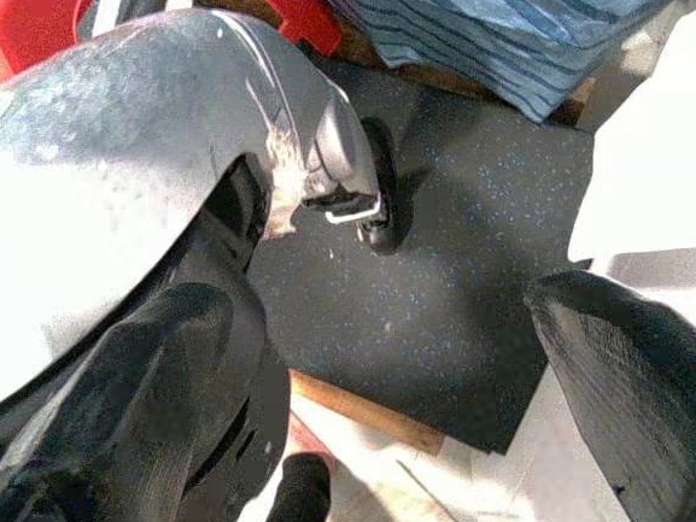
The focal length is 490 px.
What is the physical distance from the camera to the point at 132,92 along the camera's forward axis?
5.08 inches

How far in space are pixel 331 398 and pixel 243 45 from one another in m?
0.651

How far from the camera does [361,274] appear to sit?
2.345 feet

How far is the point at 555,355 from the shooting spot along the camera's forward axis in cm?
9.6

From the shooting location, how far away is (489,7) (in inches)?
16.94

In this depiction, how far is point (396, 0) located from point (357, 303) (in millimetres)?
403

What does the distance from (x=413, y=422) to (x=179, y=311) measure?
0.714 m

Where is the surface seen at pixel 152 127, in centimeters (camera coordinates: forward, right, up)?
(12.8, -5.3, 3.6)

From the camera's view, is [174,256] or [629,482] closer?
[629,482]

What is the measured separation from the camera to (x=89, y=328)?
10.5cm

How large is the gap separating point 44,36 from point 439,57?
1.381ft

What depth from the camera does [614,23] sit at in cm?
38.2

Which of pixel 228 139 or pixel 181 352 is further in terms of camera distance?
pixel 228 139

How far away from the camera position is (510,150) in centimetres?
65.2

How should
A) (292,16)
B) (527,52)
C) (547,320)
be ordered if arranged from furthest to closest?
(292,16), (527,52), (547,320)

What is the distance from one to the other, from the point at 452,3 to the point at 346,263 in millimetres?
377

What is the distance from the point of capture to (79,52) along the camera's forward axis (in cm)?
13.4

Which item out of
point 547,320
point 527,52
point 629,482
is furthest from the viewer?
point 527,52

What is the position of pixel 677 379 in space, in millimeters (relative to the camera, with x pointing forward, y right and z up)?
(63, 42, -15)

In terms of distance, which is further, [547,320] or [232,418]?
[232,418]

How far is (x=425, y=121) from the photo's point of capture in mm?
671

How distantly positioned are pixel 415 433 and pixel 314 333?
22.0cm

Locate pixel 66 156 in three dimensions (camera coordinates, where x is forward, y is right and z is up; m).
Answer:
(0.110, -0.065, 0.024)
